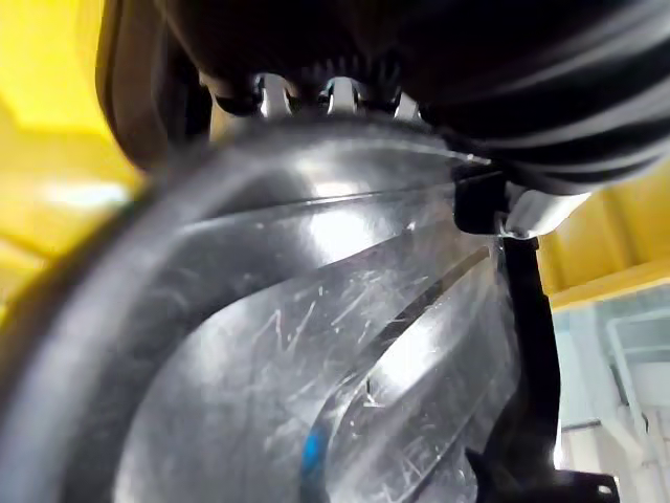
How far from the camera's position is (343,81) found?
0.081 m

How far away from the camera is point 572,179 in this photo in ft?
0.250

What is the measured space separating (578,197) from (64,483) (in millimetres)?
140

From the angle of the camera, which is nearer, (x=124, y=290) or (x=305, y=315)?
(x=124, y=290)

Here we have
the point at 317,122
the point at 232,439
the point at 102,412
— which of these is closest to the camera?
the point at 102,412

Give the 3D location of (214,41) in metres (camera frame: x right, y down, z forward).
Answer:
(-0.025, -0.045, 0.064)

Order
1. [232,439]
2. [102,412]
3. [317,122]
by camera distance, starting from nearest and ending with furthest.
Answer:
[102,412] → [317,122] → [232,439]

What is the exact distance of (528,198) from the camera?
0.094 m

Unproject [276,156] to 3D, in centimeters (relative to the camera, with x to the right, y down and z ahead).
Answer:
(-1.6, -2.8, 8.0)

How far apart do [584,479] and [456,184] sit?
128 mm

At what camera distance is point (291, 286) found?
9.0cm

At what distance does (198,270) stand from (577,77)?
7.5cm

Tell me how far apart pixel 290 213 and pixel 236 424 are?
0.076 m

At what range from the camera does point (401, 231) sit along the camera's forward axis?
0.114 meters

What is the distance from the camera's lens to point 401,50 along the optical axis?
5.4 cm

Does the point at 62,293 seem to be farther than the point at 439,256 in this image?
No

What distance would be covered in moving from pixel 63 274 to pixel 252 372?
0.057m

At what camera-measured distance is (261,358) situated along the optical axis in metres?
0.086

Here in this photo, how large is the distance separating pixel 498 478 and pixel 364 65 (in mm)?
147

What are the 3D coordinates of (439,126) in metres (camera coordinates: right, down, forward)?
(0.020, -0.030, 0.068)

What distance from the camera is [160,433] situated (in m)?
0.071

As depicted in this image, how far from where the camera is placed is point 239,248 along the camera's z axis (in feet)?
0.265

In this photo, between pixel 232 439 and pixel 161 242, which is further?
pixel 232 439
